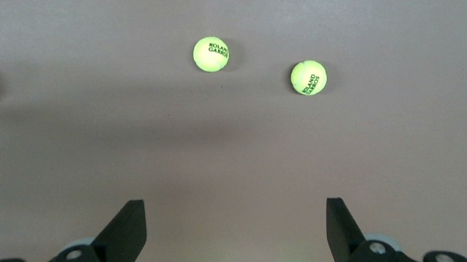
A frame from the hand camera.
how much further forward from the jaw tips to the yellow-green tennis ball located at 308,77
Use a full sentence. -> The yellow-green tennis ball located at 308,77 lies ahead of the gripper tips, along the gripper axis, by 42.1 centimeters.
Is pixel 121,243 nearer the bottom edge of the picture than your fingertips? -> Yes.
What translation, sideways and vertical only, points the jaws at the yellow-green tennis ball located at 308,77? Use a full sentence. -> Lining the jaws up with the yellow-green tennis ball located at 308,77 requires a translation of 11.2 centimeters right and 4.0 centimeters up.
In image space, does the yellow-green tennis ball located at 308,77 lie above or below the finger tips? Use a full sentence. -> In the picture, the yellow-green tennis ball located at 308,77 is above the finger tips.
